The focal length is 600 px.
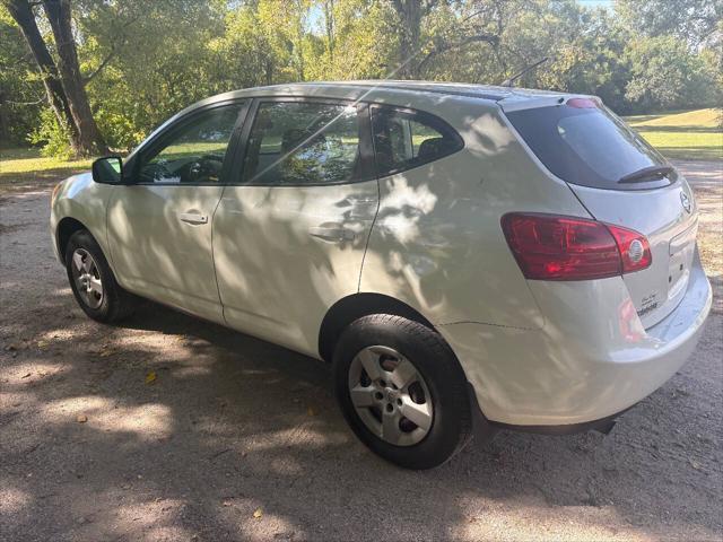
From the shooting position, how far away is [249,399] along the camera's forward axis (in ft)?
11.7

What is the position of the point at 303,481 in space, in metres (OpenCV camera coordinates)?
(-0.27, 0.99, 2.82)

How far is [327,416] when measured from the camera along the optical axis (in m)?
3.40

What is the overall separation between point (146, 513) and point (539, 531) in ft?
5.49

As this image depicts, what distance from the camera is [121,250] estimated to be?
13.6ft

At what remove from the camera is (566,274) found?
2.30m

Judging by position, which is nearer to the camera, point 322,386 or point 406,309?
point 406,309

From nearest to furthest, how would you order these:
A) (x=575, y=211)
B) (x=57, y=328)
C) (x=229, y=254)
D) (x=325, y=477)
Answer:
(x=575, y=211) → (x=325, y=477) → (x=229, y=254) → (x=57, y=328)

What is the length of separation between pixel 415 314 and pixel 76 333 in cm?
307

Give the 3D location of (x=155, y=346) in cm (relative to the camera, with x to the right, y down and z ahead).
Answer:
(-149, 54, 433)

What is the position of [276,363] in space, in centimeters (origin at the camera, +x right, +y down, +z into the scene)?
(-58, 62, 406)

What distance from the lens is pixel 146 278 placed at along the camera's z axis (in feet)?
13.2

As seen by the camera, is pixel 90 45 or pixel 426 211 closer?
pixel 426 211

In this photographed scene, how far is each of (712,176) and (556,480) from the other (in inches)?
576

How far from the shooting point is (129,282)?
166 inches

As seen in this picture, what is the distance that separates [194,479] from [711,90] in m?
69.7

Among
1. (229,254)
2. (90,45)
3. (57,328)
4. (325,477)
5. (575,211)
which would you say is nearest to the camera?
(575,211)

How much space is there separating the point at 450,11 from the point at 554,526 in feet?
81.7

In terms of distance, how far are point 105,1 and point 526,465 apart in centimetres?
1889

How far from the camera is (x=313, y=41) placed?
104ft

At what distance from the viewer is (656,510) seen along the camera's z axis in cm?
260

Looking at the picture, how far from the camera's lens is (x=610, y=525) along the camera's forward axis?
2.52 metres

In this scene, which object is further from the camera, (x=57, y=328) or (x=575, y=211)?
(x=57, y=328)
